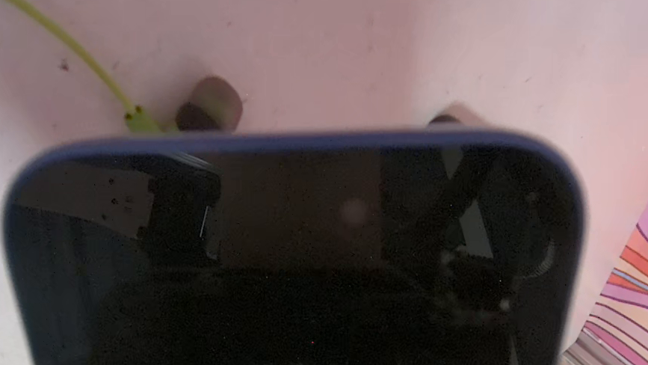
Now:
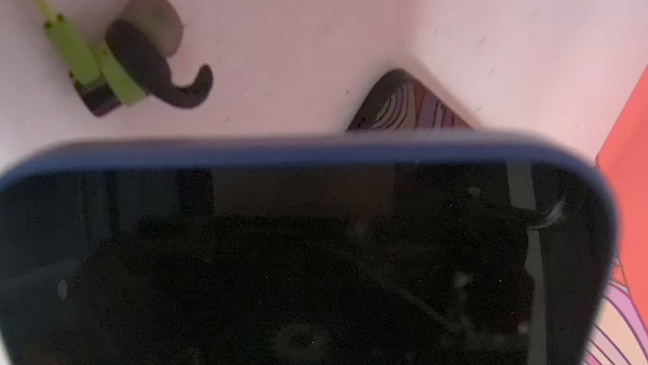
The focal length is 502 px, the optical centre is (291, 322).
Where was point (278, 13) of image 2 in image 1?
[327, 80]
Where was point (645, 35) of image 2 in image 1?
out of view
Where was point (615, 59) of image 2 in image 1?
out of view
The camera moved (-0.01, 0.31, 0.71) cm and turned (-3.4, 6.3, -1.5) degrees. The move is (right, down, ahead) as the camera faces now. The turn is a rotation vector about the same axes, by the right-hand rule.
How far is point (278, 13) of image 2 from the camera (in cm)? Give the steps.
Match in image 1: (327, 80)
Lens distortion: small, but non-square pixels can throw off triangulation
Depth ~ 12.6 cm
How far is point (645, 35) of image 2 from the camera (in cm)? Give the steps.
Match in image 1: out of view, so can't triangulate
Depth ~ 31.0 cm
